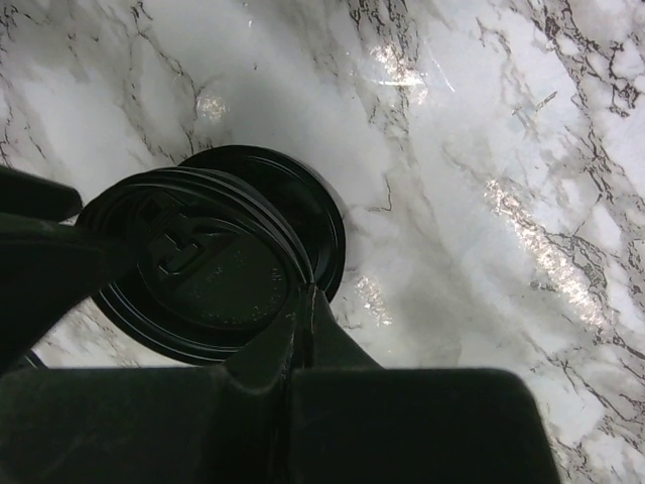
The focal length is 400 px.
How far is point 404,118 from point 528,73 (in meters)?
0.053

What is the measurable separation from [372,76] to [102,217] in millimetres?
127

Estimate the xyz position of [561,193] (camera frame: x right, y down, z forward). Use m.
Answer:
(0.105, -0.023, 0.173)

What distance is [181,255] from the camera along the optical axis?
167mm

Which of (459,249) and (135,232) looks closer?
(135,232)

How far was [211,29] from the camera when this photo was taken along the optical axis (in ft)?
0.610

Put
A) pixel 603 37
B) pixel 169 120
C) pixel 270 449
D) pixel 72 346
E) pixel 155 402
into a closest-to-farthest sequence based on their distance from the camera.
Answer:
pixel 155 402, pixel 270 449, pixel 603 37, pixel 169 120, pixel 72 346

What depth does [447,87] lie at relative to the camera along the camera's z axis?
0.563 ft

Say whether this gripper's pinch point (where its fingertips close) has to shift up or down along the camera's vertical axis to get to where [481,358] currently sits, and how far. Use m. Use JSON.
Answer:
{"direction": "down", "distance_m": 0.039}

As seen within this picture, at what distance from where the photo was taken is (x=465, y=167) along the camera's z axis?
0.179m

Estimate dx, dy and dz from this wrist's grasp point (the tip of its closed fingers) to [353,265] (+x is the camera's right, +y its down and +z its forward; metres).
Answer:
(0.020, -0.009, 0.053)

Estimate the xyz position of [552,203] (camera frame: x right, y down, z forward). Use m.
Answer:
(0.102, -0.018, 0.175)

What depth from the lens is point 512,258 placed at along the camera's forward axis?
185 mm

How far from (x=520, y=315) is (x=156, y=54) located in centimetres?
22.0

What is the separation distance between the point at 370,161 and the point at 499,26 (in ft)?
0.250

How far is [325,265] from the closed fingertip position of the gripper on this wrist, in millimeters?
36

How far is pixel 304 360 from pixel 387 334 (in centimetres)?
13.4

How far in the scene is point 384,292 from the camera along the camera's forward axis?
7.99 inches

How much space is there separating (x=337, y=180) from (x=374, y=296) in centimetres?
6.2

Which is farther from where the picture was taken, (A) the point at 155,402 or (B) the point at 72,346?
(B) the point at 72,346

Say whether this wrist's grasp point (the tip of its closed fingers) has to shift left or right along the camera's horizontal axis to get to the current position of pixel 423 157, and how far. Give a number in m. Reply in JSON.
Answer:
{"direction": "right", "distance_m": 0.051}

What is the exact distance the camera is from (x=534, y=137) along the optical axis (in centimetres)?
17.0

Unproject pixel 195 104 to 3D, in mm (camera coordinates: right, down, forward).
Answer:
(-65, -70, 197)

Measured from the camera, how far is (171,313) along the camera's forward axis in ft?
0.584

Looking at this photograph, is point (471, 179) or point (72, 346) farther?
point (72, 346)

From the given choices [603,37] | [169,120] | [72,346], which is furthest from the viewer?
[72,346]

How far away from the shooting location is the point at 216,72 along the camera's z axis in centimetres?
19.1
